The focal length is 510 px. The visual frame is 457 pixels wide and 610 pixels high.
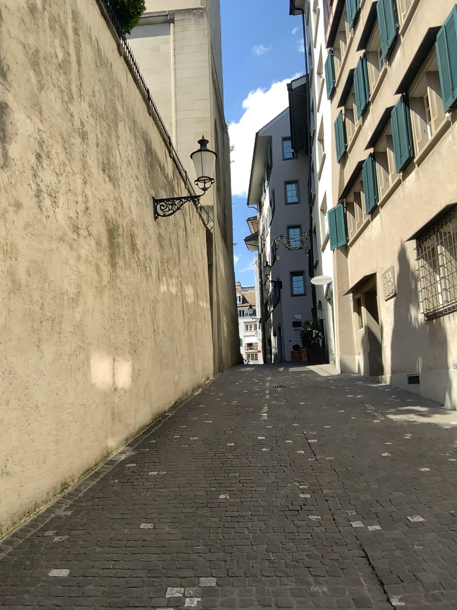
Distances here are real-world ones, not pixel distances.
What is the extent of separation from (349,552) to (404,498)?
111 centimetres

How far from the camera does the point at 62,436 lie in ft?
14.9

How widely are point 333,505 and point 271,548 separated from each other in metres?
0.93

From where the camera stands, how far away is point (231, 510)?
407cm

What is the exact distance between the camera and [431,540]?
3363 millimetres

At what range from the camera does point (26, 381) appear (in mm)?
4023

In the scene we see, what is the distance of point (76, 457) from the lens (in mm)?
4812

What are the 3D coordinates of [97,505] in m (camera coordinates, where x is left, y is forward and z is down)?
(1.09, 4.20, 1.66)

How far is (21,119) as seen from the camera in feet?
13.9

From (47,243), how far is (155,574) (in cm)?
292

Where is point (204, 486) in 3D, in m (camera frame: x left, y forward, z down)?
(0.23, 4.65, 1.67)

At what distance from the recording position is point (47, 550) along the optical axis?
3.37m

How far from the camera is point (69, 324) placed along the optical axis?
16.0 ft

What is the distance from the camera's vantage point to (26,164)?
169 inches

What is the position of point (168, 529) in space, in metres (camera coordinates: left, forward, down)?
(0.44, 3.70, 1.64)
